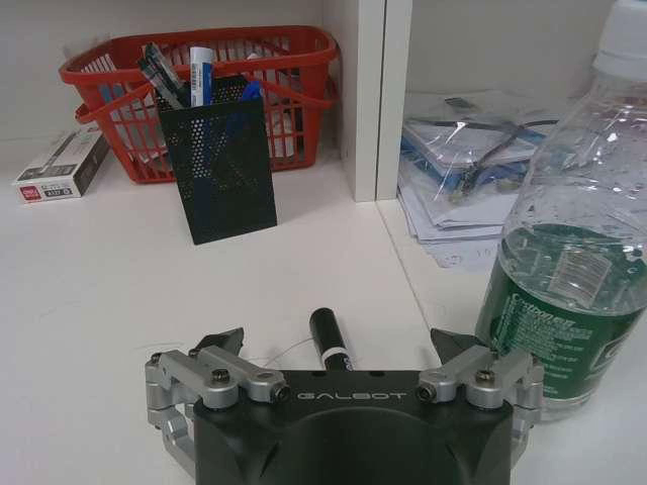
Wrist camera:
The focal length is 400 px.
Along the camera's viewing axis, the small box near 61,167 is 15.7 in out.
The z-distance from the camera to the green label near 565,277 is 5.6 in.
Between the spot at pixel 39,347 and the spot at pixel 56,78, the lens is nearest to the spot at pixel 39,347.
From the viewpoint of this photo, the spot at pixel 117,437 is 7.8 in away.
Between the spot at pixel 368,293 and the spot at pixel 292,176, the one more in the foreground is the spot at pixel 368,293.
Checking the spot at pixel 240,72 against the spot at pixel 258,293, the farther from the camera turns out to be the spot at pixel 240,72.
